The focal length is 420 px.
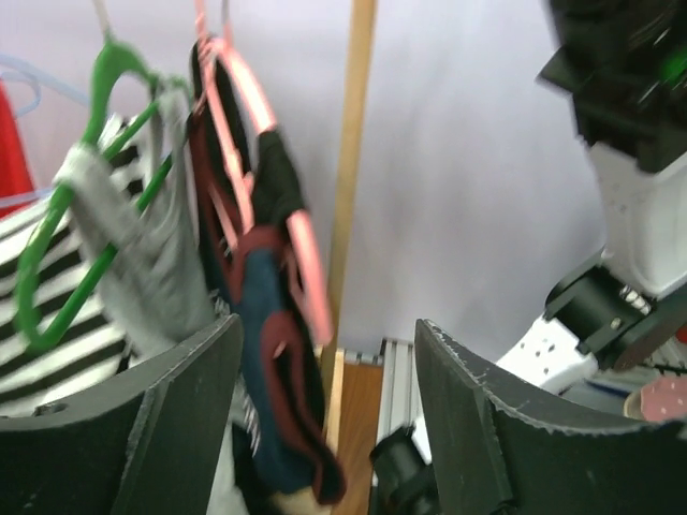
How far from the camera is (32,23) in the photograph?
0.551 meters

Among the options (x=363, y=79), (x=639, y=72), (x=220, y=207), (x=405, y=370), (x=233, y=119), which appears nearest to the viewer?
(x=639, y=72)

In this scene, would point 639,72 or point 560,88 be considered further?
point 560,88

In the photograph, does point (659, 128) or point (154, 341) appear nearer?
point (659, 128)

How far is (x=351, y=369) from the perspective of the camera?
719 mm

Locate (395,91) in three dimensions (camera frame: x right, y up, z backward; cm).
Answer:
(5.7, 21.3, -52.3)

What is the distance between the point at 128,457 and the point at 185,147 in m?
0.429

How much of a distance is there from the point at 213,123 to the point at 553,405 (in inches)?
15.38

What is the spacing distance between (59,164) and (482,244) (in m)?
0.684

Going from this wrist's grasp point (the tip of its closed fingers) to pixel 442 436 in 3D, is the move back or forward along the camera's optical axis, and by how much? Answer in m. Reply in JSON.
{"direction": "back", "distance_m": 0.039}

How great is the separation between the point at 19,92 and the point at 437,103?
601 mm

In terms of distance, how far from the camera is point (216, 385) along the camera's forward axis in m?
0.120

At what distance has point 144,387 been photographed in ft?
0.277

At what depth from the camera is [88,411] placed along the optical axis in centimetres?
7.0

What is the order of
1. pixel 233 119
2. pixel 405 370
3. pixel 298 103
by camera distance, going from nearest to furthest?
pixel 233 119 → pixel 298 103 → pixel 405 370

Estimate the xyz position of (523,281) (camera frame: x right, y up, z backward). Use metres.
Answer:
(0.270, -0.032, -0.652)

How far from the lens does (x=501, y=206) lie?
0.586 meters

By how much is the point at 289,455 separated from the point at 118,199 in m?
0.255

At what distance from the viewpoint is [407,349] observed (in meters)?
0.765

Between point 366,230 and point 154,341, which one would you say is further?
point 366,230

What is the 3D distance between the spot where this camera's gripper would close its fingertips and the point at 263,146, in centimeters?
17.0

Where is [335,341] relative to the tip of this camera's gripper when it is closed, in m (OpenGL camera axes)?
(-0.009, -0.069, -0.335)

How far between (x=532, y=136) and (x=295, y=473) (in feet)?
1.557

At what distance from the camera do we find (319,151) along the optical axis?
0.585 m

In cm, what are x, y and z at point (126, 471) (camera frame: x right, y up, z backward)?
(-3.9, -3.6, -7.1)

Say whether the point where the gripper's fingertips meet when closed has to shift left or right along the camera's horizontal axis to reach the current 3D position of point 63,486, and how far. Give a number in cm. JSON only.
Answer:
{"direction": "left", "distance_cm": 3.1}

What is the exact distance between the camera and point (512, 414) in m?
0.070
